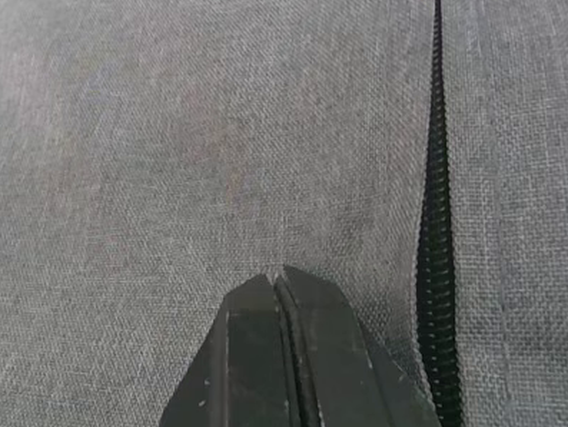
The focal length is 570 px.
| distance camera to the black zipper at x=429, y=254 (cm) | 8.7 |
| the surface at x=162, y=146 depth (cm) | 11.9 |
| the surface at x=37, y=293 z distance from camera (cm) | 10.7 |
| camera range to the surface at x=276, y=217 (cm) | 10.3 |
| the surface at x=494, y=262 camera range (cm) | 8.6 |
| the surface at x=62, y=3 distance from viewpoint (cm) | 16.5 |
